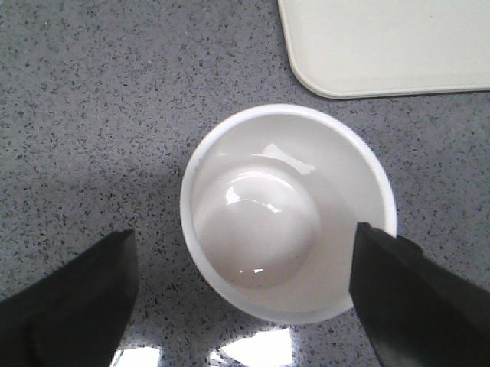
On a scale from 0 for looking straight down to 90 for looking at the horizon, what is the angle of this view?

16°.

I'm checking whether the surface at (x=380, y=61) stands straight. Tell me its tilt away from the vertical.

90°.

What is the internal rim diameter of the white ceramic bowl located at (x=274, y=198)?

8.6 centimetres.

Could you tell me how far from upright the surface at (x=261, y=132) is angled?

11°.

